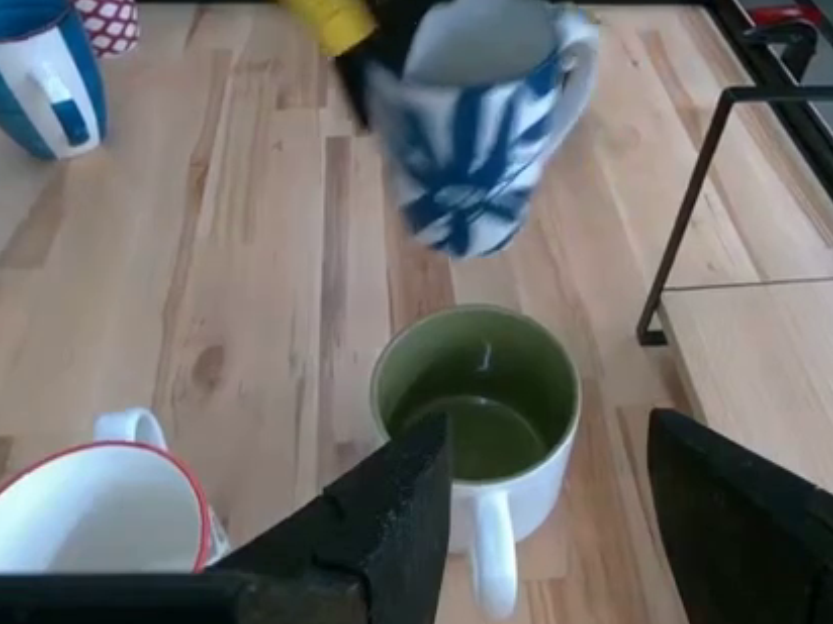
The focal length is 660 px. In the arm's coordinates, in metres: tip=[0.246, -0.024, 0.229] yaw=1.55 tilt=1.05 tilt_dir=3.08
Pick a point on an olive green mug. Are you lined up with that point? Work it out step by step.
Olive green mug: at (480, 423)
Where the gripper would land if it went straight down: below the picture
Offset right in the picture ≈ -0.002 m
Offset up in the picture ≈ 0.141 m
Picture right, in the arm's axes = (cos(yaw), sin(yaw)) = (cos(1.55), sin(1.55)) = (0.021, 1.000)
Picture up, in the arm's axes = (-sin(yaw), cos(yaw)) = (-1.000, 0.021)
Move = offset right * picture right + offset up * picture up = -0.002 * (0.021, 1.000) + 0.141 * (-1.000, 0.021) = (-0.141, 0.001) m
New position = tip + move = (0.246, -0.024) + (-0.141, 0.001) = (0.105, -0.023) m
Length of the move = sqrt((-0.141)^2 + 0.001^2) = 0.141 m
Lined up (within 0.02 m)? 0.141 >= 0.02, so no
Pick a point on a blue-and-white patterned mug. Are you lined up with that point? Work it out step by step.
Blue-and-white patterned mug: at (480, 124)
Where the gripper would land if it went straight down: below the picture
Offset right in the picture ≈ -0.012 m
Offset up in the picture ≈ 0.175 m
Picture right, in the arm's axes = (cos(yaw), sin(yaw)) = (cos(1.55), sin(1.55)) = (0.021, 1.000)
Picture up, in the arm's axes = (-sin(yaw), cos(yaw)) = (-1.000, 0.021)
Move = offset right * picture right + offset up * picture up = -0.012 * (0.021, 1.000) + 0.175 * (-1.000, 0.021) = (-0.175, -0.008) m
New position = tip + move = (0.246, -0.024) + (-0.175, -0.008) = (0.071, -0.032) m
Length of the move = sqrt((-0.175)^2 + (-0.008)^2) = 0.175 m
Lined up (within 0.02 m)? 0.175 >= 0.02, so no
